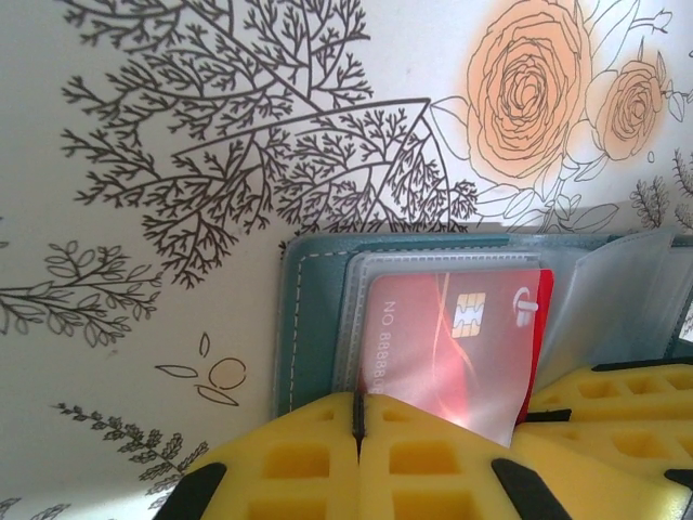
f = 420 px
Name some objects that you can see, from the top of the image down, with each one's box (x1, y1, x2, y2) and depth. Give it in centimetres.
teal card holder: [272, 234, 691, 416]; 8.3 cm
red bank card: [359, 269, 553, 444]; 10.0 cm

